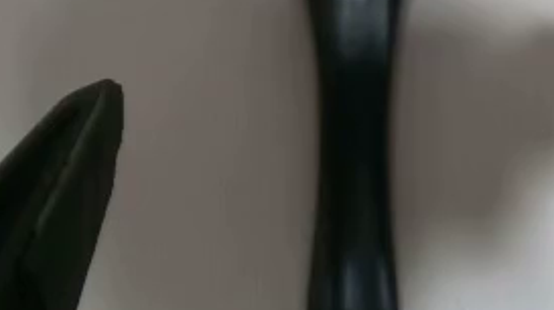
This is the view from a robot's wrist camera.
Need depth of the black spoon at (352, 61) from the camera.
Answer:
5.8 inches
Determine whether the point at (410, 67) is located at a distance greater than 10 inches from the camera.
Answer:
No
How far away does the point at (149, 221) sit from the point where this was shot?
Answer:
6.4 inches
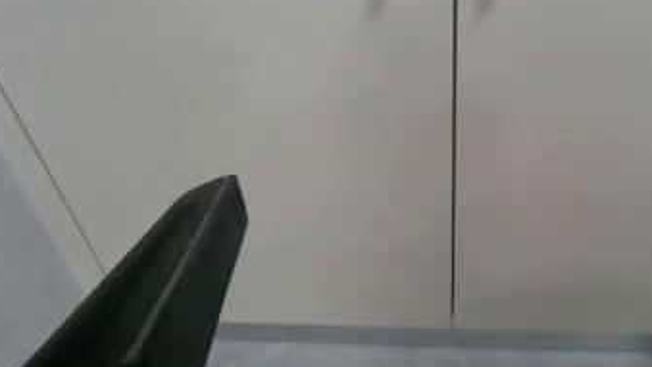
Need depth of the point at (256, 14) from the camera.
Answer:
19.9 inches
Determine whether the cupboard doors at (204, 60) is located at a distance greater than 9 inches from the camera.
Answer:
Yes
How far away does the point at (526, 293) sit from the point where this was shot?
Answer:
27.0 inches
